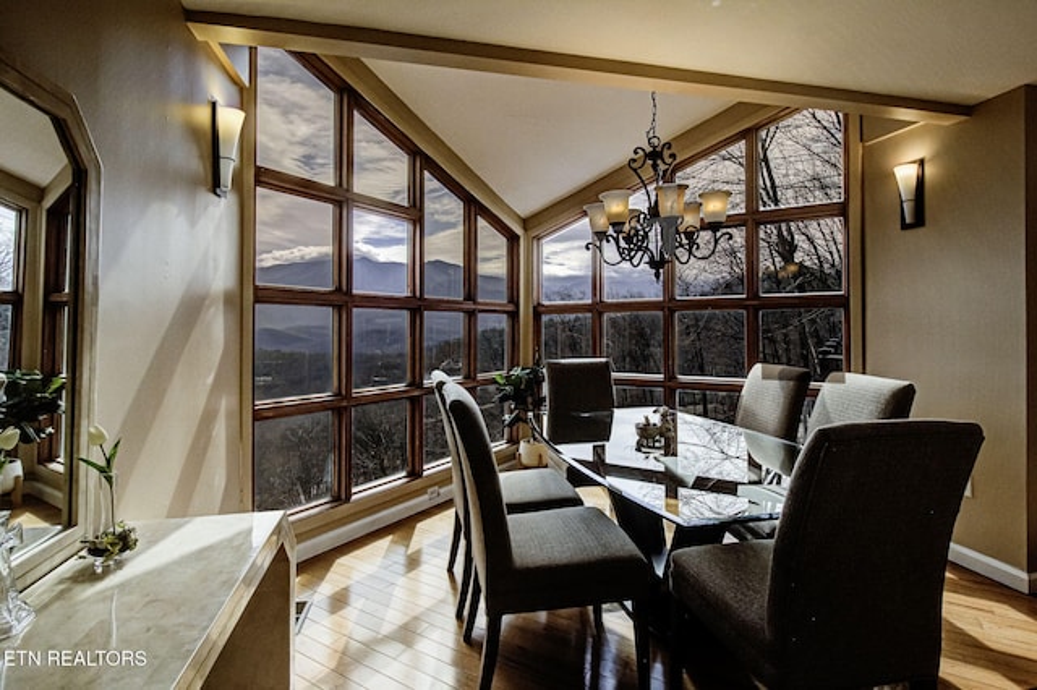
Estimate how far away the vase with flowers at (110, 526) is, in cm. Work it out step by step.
Opposite edges: (90, 426), (113, 565)
Actual size ~ 35.6 cm
Apparent size = sqrt((113 - 90)**2 + (565 - 426)**2) = 141 px
Focal length ~ 510 px
Distance = focal length * actual size / apparent size = 510 * 35.6 / 141 = 128.8 cm
